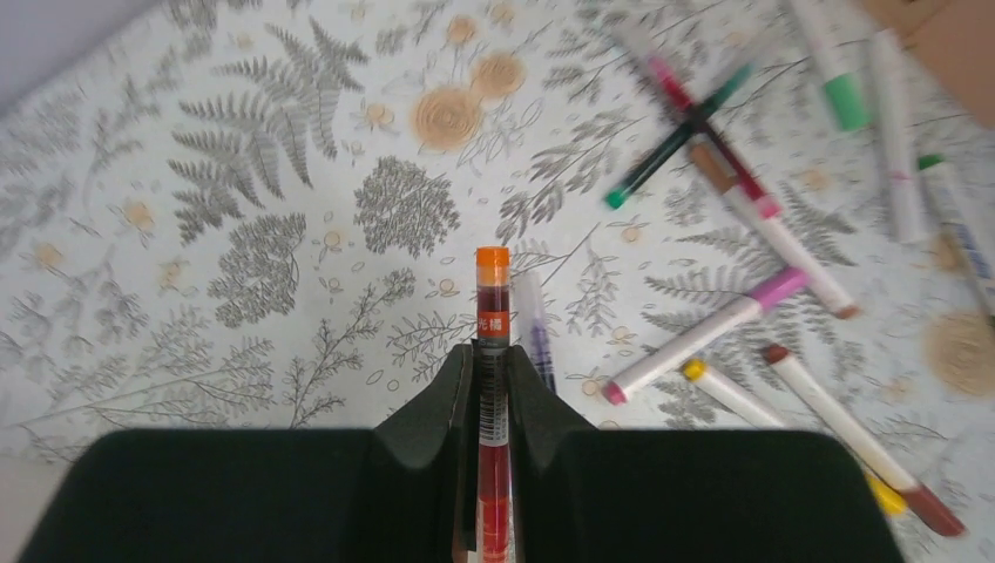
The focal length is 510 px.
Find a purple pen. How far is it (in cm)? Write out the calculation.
Location: (782, 286)
Edge pixels: (606, 397), (804, 272)
Span in pixels = sqrt((804 - 606)^2 + (397 - 272)^2) = 234 px
True span: about 12.5 cm
Distance from the camera = focal length * true span / span in pixels = 510 * 12.5 / 234 = 27.2 cm
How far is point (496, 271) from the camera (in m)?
0.14
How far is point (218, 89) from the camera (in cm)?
30.9
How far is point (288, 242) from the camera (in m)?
0.29
